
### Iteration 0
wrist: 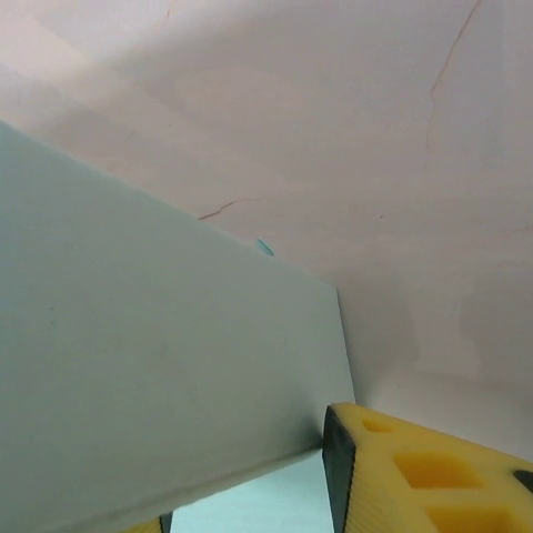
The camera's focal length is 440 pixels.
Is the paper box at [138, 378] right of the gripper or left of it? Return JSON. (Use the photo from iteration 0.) {"estimate": "left"}

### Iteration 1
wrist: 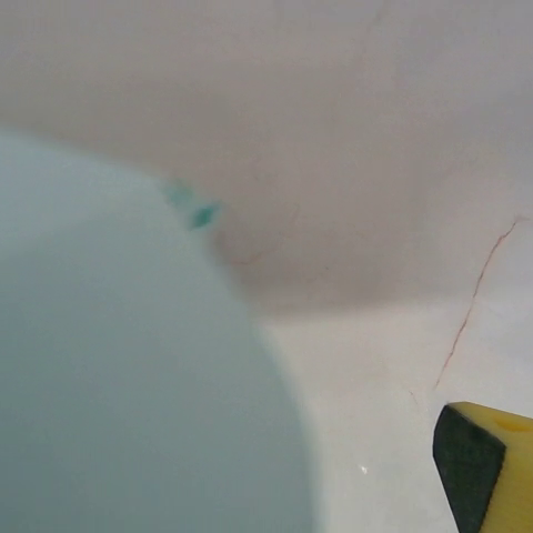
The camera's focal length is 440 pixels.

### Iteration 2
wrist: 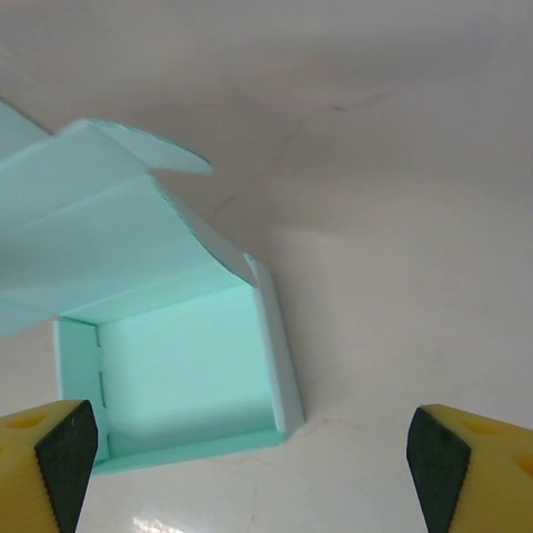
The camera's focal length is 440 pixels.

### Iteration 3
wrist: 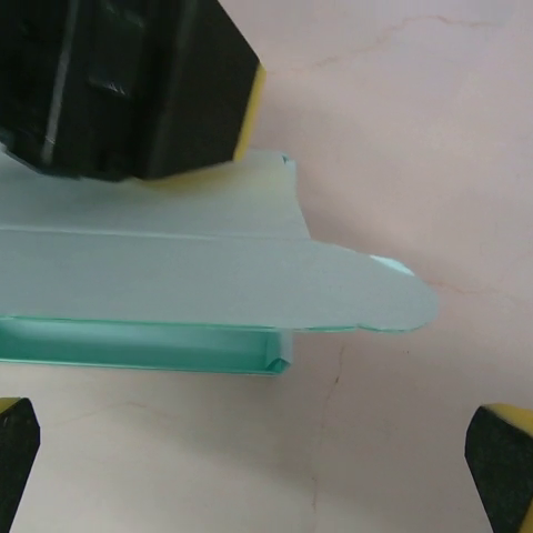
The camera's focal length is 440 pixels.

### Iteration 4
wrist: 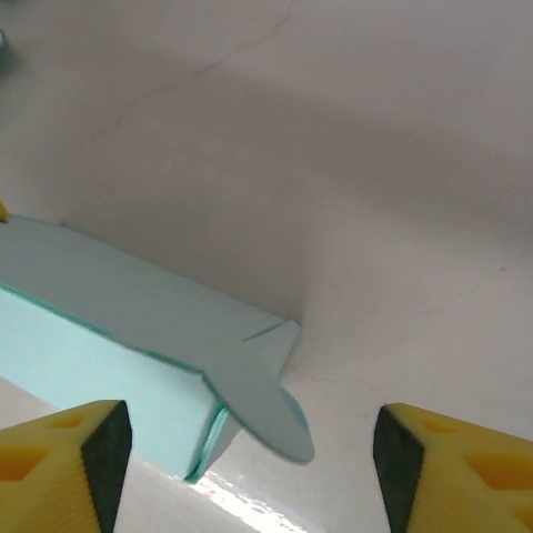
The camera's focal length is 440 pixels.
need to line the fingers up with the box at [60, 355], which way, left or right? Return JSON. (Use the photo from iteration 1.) {"estimate": "left"}

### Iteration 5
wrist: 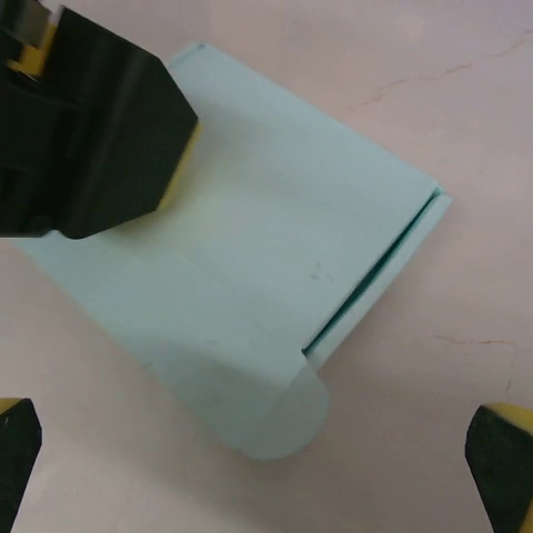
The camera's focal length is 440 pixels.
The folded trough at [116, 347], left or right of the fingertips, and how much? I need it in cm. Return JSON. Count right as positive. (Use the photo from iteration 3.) {"right_cm": -6.6}
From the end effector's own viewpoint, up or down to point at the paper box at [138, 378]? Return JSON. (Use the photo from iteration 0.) {"estimate": "up"}
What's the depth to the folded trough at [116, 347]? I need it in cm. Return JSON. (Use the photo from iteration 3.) {"estimate_cm": 21.1}
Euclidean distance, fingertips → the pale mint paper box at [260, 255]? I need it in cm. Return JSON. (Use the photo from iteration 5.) {"estimate_cm": 9.1}
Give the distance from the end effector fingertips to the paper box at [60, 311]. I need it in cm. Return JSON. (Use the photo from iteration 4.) {"estimate_cm": 6.9}
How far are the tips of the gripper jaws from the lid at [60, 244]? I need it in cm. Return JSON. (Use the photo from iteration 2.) {"estimate_cm": 15.6}
